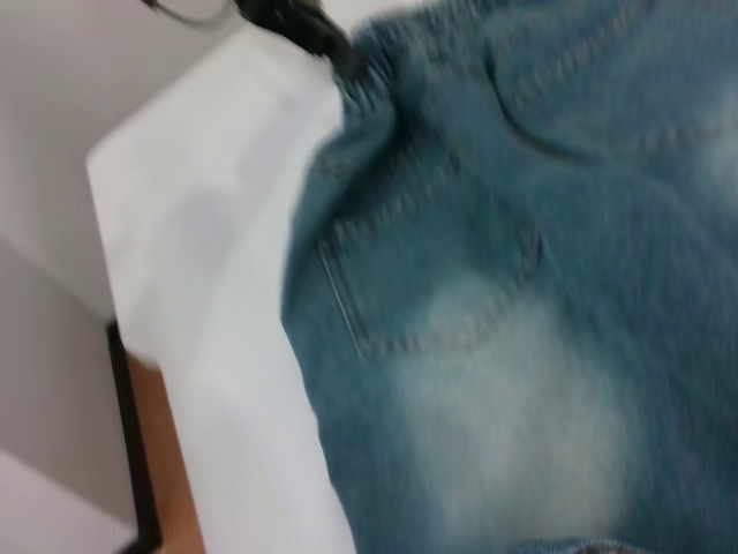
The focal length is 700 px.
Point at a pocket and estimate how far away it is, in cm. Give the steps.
Location: (427, 270)
Edges: (354, 340), (492, 193)
Span in pixels = sqrt((492 - 354)^2 + (340 - 193)^2) = 202 px
Real span ≈ 11.7 cm
Depth = focal length * real span / span in pixels = 700 * 11.7 / 202 = 40.5 cm
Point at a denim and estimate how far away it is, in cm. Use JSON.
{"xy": [511, 302], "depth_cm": 34.7}
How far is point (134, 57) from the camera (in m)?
1.412
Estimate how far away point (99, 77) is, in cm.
144.9
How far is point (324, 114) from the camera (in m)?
0.591
